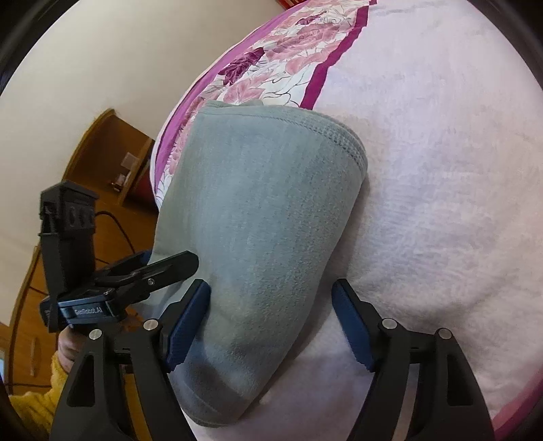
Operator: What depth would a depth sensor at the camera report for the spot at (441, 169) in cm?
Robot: 6.4 centimetres
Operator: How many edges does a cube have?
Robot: A cube has twelve edges.
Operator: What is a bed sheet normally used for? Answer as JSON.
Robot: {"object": "bed sheet", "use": "covering a mattress"}
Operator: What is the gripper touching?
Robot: The gripper is touching a bundle of grey cloth.
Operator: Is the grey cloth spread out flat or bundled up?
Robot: The grey cloth is bundled up.
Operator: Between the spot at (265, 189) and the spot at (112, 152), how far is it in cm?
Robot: 134.5 centimetres
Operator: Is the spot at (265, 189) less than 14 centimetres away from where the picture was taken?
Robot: Yes
